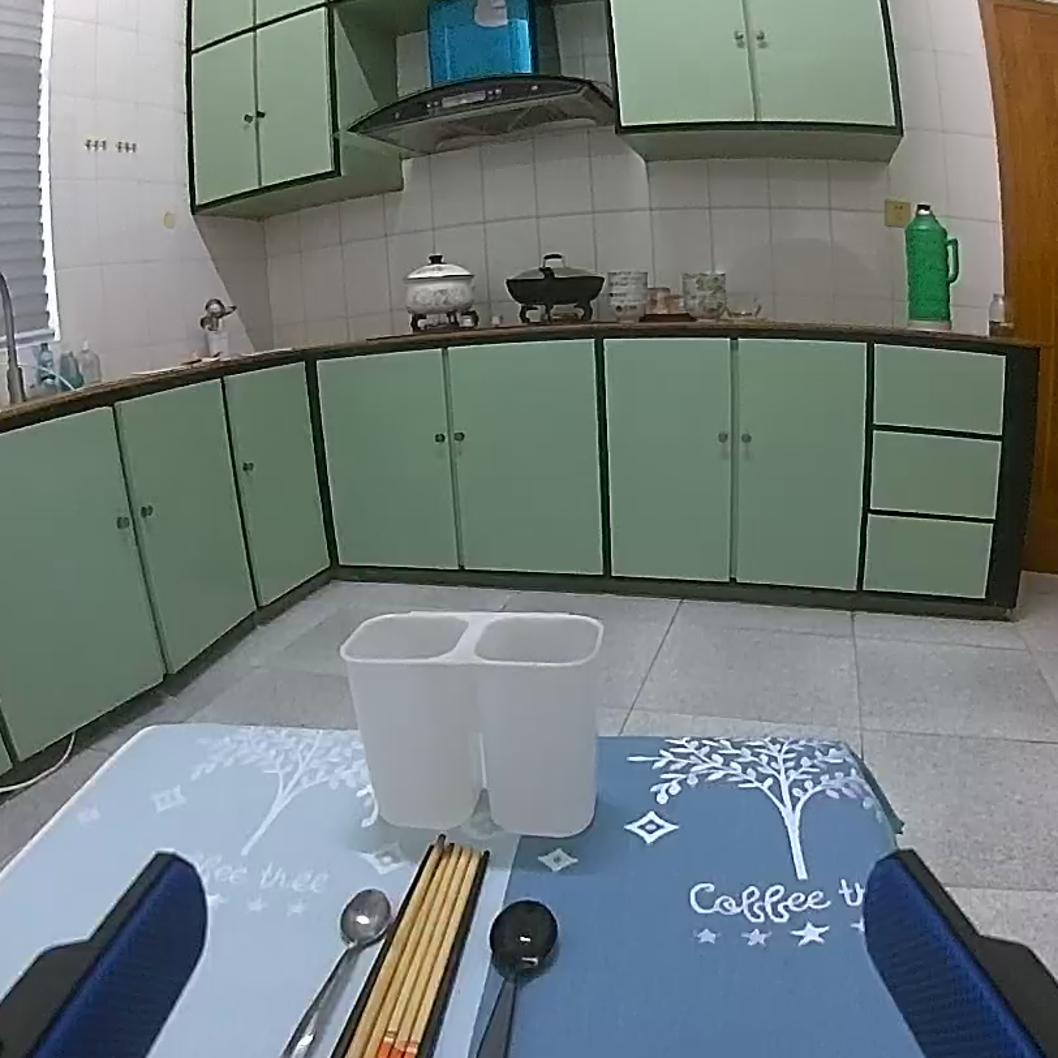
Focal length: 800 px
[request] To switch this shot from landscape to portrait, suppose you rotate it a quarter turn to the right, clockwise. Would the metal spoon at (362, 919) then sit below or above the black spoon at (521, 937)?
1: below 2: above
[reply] 2
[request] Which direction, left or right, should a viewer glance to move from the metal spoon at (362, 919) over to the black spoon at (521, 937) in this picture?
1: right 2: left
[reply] 1
